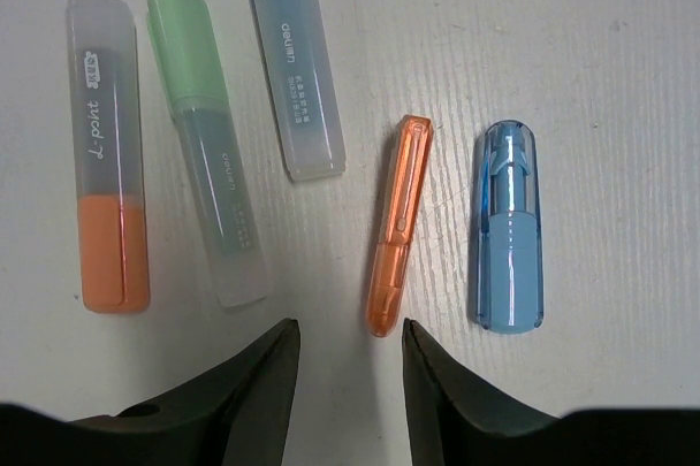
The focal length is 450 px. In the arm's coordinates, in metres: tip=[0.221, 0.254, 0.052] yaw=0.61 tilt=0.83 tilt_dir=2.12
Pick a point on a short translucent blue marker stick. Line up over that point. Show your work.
Short translucent blue marker stick: pixel (508, 199)
Where the gripper would land: (347, 314)
Gap right in the picture ≈ 0.062 m
Gap up in the picture ≈ 0.047 m
Picture right, in the arm's axes = (cos(yaw), sin(yaw)) = (cos(0.61), sin(0.61)) = (0.820, 0.573)
Picture up, in the arm's axes = (-sin(yaw), cos(yaw)) = (-0.573, 0.820)
Move = gap right × picture right + gap up × picture up = 0.062 × (0.820, 0.573) + 0.047 × (-0.573, 0.820) = (0.024, 0.074) m
Target = tip + move = (0.221, 0.254) + (0.024, 0.074) = (0.245, 0.328) m
Length of the move = √(0.024² + 0.074²) = 0.078 m
Lined up already (within 0.02 m)? 0.078 ≥ 0.02, so no
